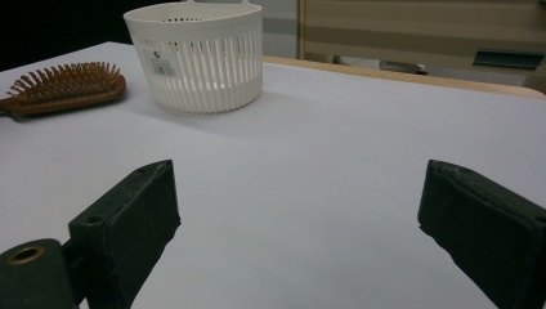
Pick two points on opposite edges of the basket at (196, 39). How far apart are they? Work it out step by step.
True size ≈ 13.2 cm
Edges: (139, 56), (260, 56)
Size in pixels = 260 - 139 = 121 px
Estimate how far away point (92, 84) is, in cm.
35.5
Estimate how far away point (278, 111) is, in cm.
32.2
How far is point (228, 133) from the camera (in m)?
0.287
